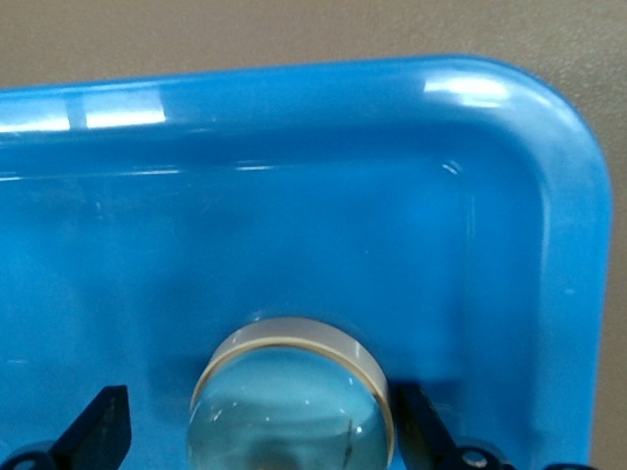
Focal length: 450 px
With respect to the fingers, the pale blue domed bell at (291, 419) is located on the right.
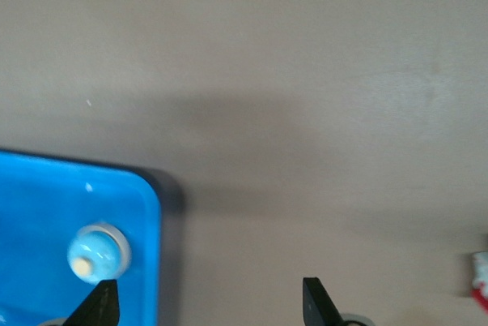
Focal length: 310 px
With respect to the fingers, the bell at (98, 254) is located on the left.
